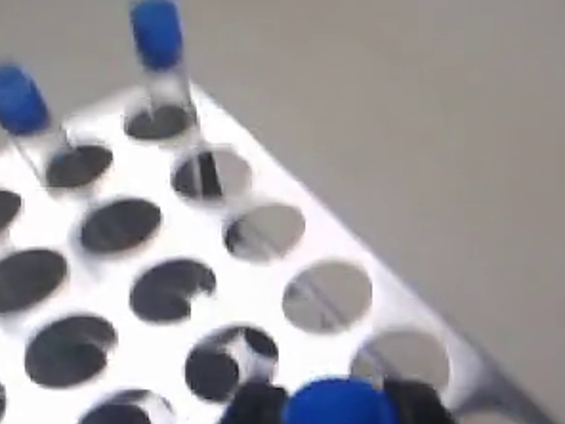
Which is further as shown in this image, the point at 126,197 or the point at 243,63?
the point at 243,63

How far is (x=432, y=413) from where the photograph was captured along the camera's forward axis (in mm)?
105

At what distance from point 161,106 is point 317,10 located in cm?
22.2

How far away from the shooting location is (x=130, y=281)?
0.225 m

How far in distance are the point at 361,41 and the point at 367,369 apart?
268mm

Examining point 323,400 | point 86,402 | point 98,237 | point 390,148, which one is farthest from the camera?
point 390,148

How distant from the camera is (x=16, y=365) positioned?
211 millimetres

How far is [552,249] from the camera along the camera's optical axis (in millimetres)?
331

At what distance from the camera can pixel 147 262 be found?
0.751ft

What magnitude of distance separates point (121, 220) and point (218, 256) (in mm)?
31

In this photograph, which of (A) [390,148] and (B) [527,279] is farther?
(A) [390,148]

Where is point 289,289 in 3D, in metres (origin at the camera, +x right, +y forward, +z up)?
(0.002, 0.218, -0.018)

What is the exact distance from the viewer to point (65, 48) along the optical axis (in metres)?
0.464

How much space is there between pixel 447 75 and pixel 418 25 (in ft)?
0.141

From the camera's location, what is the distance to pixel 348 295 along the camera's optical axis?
0.216 m

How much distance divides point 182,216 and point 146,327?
3.4cm

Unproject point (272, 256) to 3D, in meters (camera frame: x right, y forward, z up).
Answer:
(-0.002, 0.227, -0.011)

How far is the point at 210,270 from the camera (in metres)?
0.226

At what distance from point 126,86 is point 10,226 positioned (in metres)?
0.202

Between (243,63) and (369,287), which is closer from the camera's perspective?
(369,287)

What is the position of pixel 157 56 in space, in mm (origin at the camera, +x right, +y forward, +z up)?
(-31, 236, 39)

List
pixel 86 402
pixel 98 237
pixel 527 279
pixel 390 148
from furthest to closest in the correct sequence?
pixel 390 148, pixel 527 279, pixel 98 237, pixel 86 402

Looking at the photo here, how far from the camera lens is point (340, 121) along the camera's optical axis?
0.398 meters
